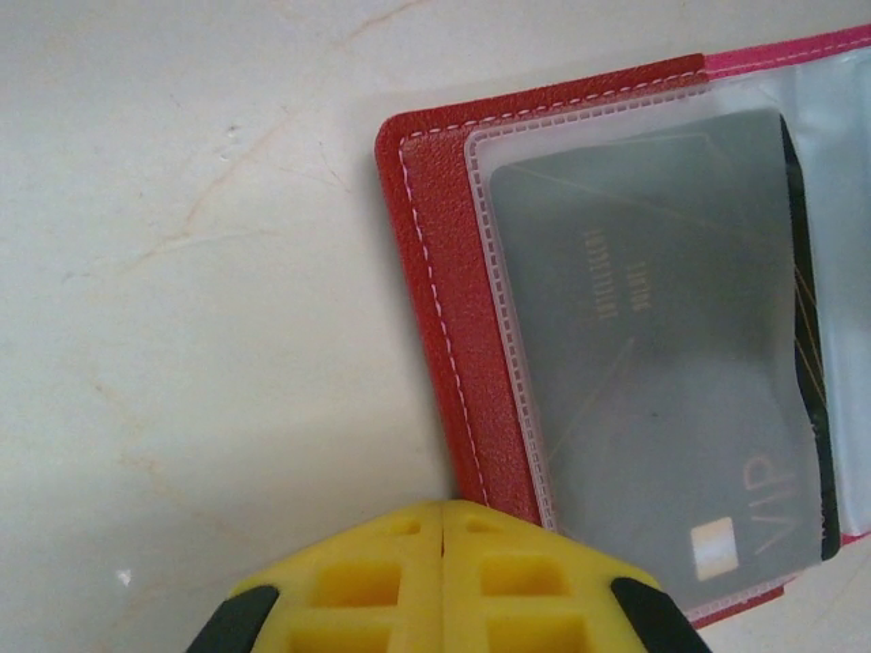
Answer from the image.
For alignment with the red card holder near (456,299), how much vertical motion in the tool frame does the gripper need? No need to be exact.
Up 0.04 m

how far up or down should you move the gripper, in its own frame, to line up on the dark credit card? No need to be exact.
Up 0.03 m

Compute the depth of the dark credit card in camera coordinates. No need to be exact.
Around 0.09 m

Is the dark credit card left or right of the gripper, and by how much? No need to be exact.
Right 0.04 m

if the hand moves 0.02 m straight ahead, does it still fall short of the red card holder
No

